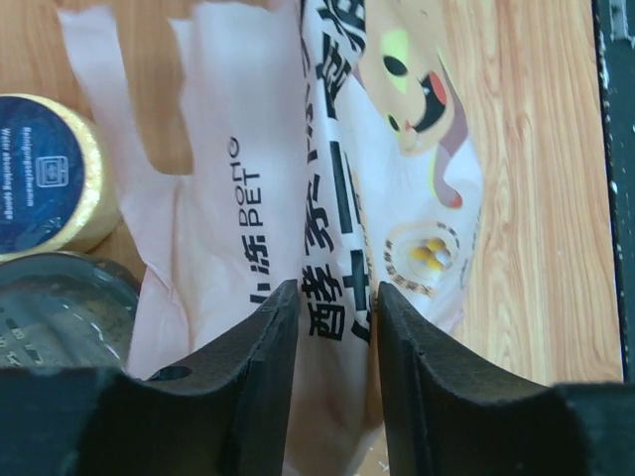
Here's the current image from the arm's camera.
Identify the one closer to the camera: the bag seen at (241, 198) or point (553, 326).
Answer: Of the bag seen at (241, 198) and point (553, 326), the one in front from the camera's view is the bag seen at (241, 198).
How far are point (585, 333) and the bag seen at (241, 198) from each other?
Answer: As the crow flies, point (585, 333) to the bag seen at (241, 198) is 10.2 inches.
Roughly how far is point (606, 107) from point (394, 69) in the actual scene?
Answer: Taking depth into account, point (606, 107) and point (394, 69) are 8.1 inches apart.
